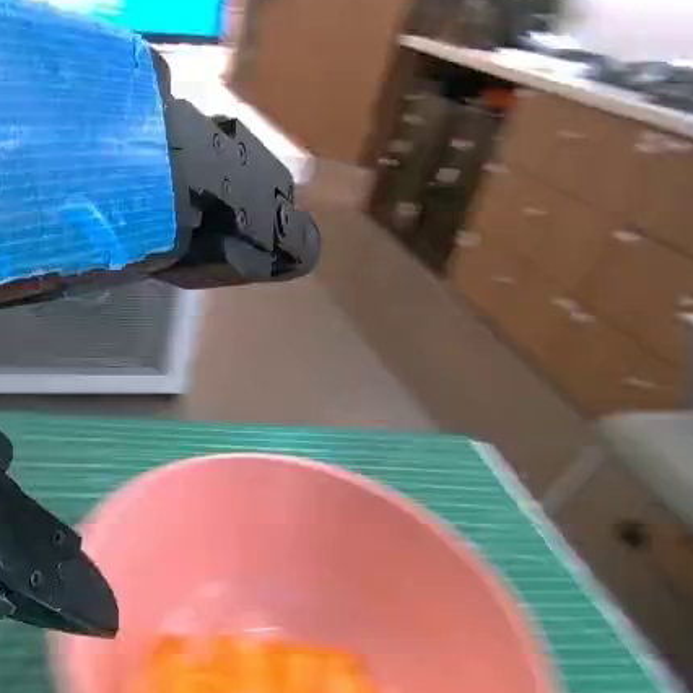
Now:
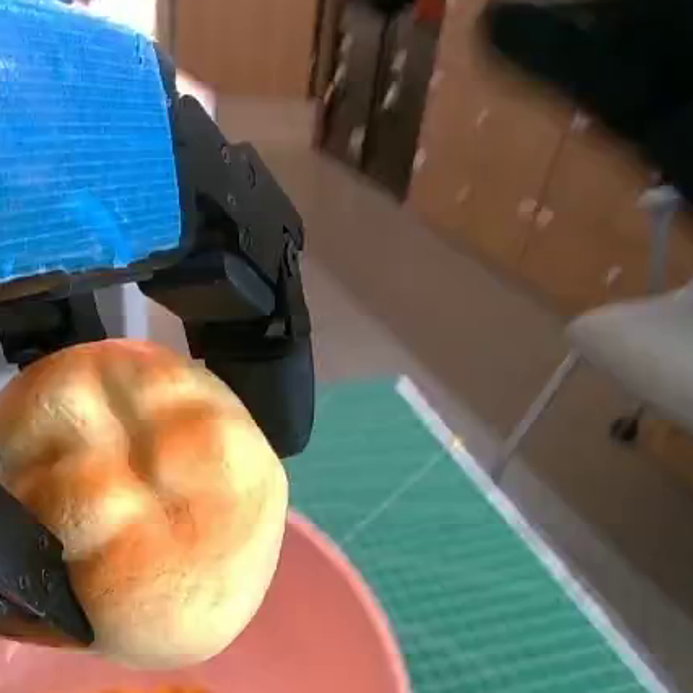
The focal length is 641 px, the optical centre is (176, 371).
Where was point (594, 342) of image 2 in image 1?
[621, 442]
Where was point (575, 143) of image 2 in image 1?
[618, 254]
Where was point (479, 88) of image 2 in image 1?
[533, 185]
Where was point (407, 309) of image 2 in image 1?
[434, 381]
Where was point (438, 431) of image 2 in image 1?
[511, 487]
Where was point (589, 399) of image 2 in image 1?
[600, 497]
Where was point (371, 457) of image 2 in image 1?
[453, 502]
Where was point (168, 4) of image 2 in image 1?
[245, 53]
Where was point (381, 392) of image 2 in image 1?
[460, 449]
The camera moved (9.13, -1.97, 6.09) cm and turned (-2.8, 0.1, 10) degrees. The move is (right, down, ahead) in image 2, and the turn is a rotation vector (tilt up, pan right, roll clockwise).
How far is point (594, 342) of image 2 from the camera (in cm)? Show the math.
Same point in image 1: (621, 442)
Lens distortion: small
With the camera's turn undone = (621, 442) rotated by (2.8, -0.1, -10) degrees = (622, 333)
Disparity in x = 622 - 594 = 28 px
Pixels from centre = 622 - 176 = 446 px
Depth = (focal length * move right - pixels from centre * move ahead) / disparity = (641 * 9.13 - 446 * 6.09) / 28 = (5852.33 - 2716.14) / 28 = 3136.19 / 28 = 112.0 cm
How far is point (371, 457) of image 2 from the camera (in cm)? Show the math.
Same point in image 1: (453, 502)
Lens distortion: small
With the camera's turn undone = (453, 502) rotated by (2.8, -0.1, -10) degrees = (465, 420)
Disparity in x = 465 - 371 = 94 px
Pixels from centre = 465 - 176 = 289 px
Depth = (focal length * move right - pixels from centre * move ahead) / disparity = (641 * 9.13 - 289 * 6.09) / 94 = (5852.33 - 1760.01) / 94 = 4092.32 / 94 = 43.5 cm
